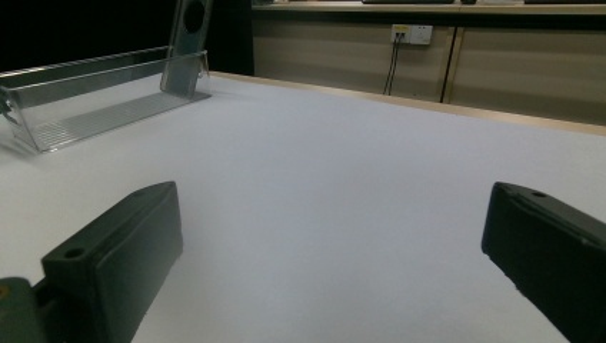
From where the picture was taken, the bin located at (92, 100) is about 37.0 cm away.
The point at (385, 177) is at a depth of 28.7 cm.
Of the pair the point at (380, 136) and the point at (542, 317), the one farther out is the point at (380, 136).
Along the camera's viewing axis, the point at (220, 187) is 28.0 cm out.
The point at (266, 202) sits 26.0 cm from the camera.
